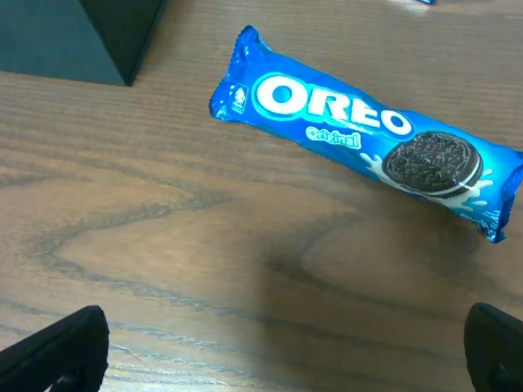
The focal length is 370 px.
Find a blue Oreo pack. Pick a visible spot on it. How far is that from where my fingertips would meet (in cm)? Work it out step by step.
Where the fingertips would meet: pixel (279, 334), depth ≈ 9.5 cm
Blue Oreo pack: pixel (376, 131), depth ≈ 19.2 cm
Ahead = object depth − fingertip depth = 19.2 − 9.5 = 9.7 cm
Right of the fingertips ≈ 5.0 cm
Down from the fingertips ≈ -7.0 cm
Straight-line distance = √(ahead² + right² + down²) = √(9.7² + 5.0² + (-7.0)²) = 13.0 cm
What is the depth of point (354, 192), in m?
0.224
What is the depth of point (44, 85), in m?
0.255
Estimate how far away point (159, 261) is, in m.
0.206
